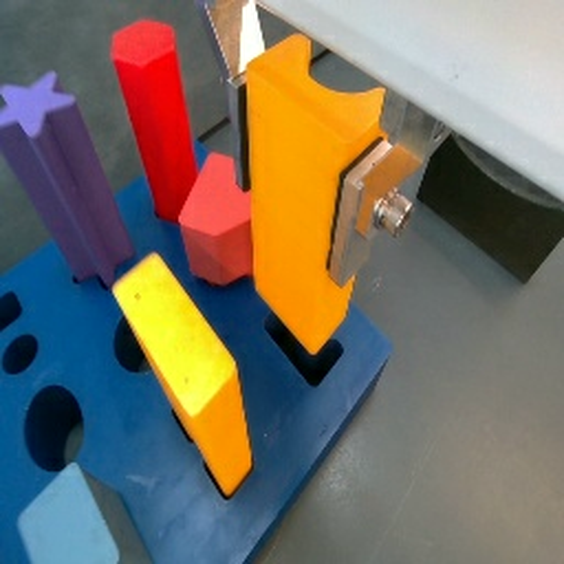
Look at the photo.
Q1. is the spot at pixel column 192, row 408 nearer to camera compared to the spot at pixel column 20, row 291
A1. Yes.

Q2. Report the depth value at the spot at pixel column 358, row 157.
A2. 109 millimeters.

Q3. Let me know the depth of the spot at pixel column 507, row 386.
A3. 275 millimeters.

Q4. How far does the camera sit from the spot at pixel column 457, row 45?
A4. 63 millimeters.

Q5. I want to know how far the spot at pixel column 358, row 157 is from the spot at pixel column 192, row 408.
A5. 80 millimeters.

